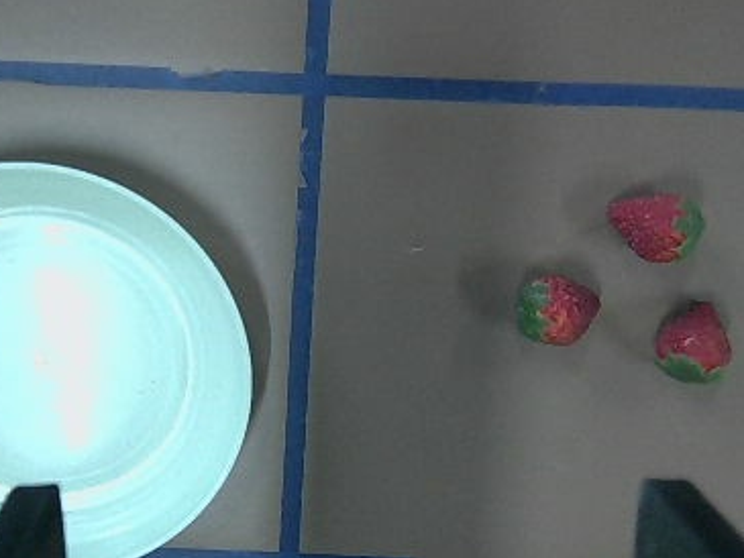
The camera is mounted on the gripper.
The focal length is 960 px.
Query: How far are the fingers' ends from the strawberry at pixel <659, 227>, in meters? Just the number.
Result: 0.295
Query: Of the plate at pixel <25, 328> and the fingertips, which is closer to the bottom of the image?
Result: The fingertips.
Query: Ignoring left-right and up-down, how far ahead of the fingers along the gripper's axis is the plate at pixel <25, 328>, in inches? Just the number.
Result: 10.9
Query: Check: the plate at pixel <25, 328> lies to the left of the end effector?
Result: Yes.
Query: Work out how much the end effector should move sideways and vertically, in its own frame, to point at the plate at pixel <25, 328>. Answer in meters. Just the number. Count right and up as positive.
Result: [-0.135, -0.043]
